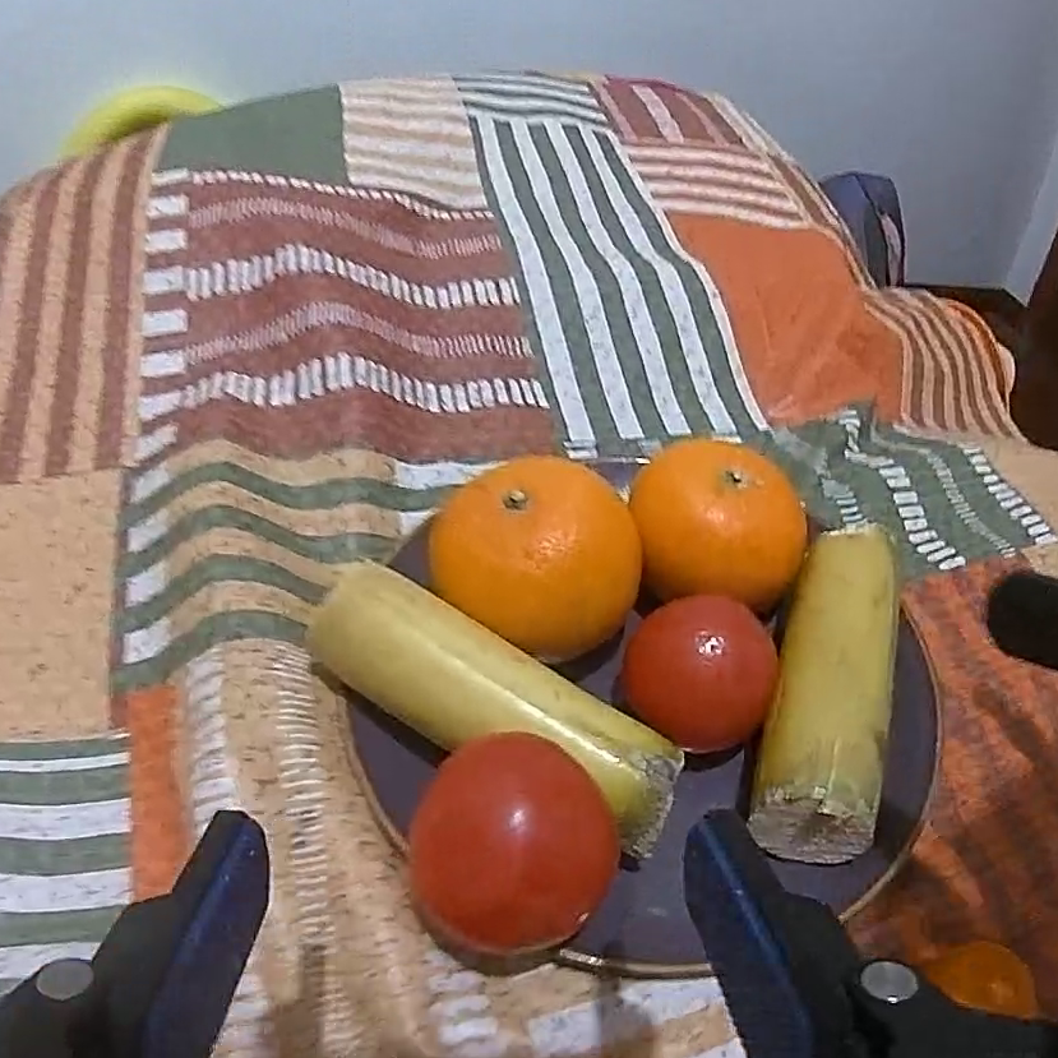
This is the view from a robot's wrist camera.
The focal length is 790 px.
<question>Is a gripper opening of 2 cm wide enough to fit around the large tomato located at x=511, y=834? Reply YES or NO.</question>
<answer>NO.</answer>
<question>To end up at the smaller tomato located at x=702, y=655, should the large tomato located at x=511, y=834 be nudged left or right?</question>
<answer>Right.</answer>
<question>Take the plate located at x=638, y=931 as the reference point: in the frame, is the smaller tomato located at x=702, y=655 up or down from it?</question>
<answer>Up.</answer>
<question>The direction from the large tomato located at x=511, y=834 to the smaller tomato located at x=702, y=655 in the image: down or up?</question>
<answer>Up.</answer>
